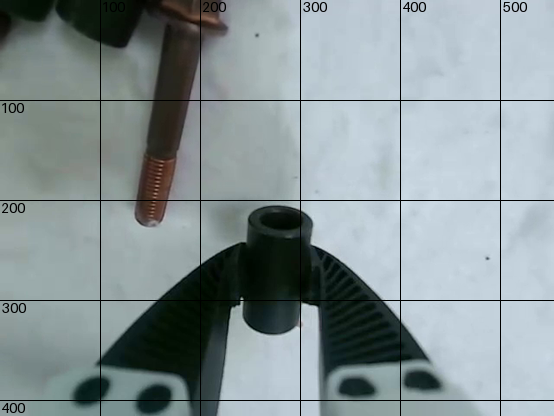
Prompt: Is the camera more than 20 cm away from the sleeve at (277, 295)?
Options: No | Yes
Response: No

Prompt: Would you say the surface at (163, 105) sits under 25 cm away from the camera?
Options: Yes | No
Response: Yes

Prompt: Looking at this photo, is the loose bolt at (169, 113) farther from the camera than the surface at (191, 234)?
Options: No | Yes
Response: No

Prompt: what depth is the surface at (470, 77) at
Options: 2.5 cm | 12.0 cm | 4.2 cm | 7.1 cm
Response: 12.0 cm

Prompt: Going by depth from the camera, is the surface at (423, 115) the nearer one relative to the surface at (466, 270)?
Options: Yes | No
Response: Yes

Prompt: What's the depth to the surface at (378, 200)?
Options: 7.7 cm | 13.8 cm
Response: 13.8 cm

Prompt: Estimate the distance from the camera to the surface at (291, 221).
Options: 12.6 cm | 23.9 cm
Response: 12.6 cm

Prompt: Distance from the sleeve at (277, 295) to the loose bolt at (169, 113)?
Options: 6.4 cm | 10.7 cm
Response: 6.4 cm

